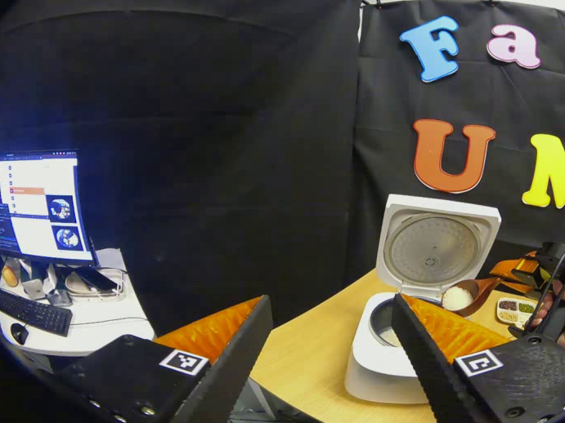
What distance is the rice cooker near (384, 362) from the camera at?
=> 11.3 in.
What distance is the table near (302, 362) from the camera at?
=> 17.7 in.
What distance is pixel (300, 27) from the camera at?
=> 29.5 in.
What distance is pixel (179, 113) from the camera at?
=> 26.4 in.
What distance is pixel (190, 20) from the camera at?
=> 21.7 in.
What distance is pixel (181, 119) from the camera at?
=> 26.7 in.
